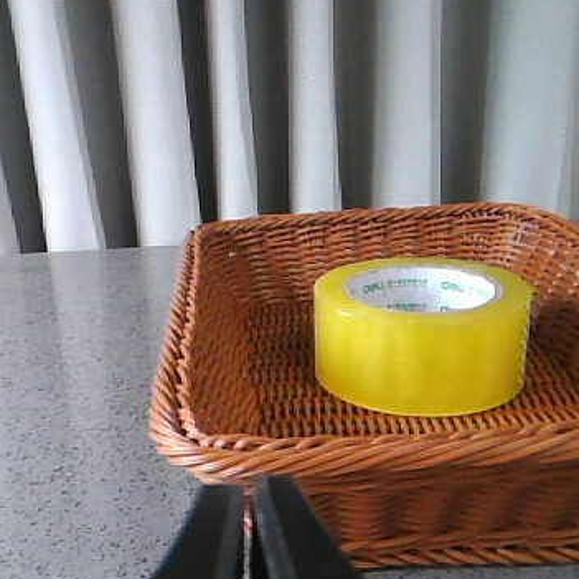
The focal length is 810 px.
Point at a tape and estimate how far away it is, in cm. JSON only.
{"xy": [418, 335], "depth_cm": 38.1}
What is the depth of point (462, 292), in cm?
44.0
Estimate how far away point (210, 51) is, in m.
0.730
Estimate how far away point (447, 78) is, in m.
0.737
